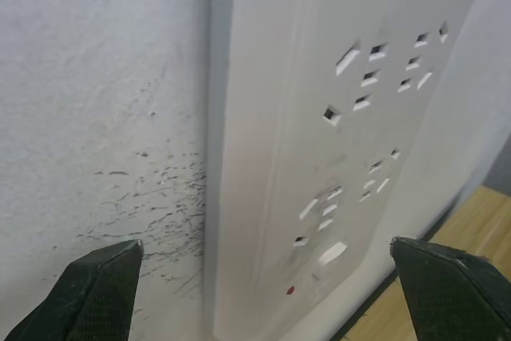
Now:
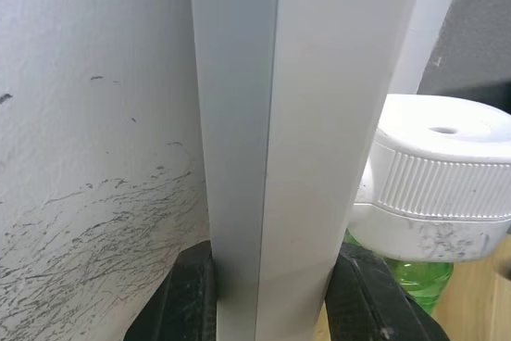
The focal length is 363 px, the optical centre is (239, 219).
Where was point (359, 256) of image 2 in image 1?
on the gripper
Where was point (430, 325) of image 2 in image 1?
on the gripper
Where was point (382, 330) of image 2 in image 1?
on the gripper
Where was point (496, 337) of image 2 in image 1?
out of view
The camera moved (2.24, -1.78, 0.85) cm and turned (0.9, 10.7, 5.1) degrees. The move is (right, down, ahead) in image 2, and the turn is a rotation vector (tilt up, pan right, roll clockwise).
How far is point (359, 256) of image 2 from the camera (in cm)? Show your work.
In image 1: it moves with the camera, so can't triangulate
Estimated depth ≈ 7.9 cm
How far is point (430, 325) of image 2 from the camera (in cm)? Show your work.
In image 1: it moves with the camera, so can't triangulate
Estimated depth ≈ 6.3 cm
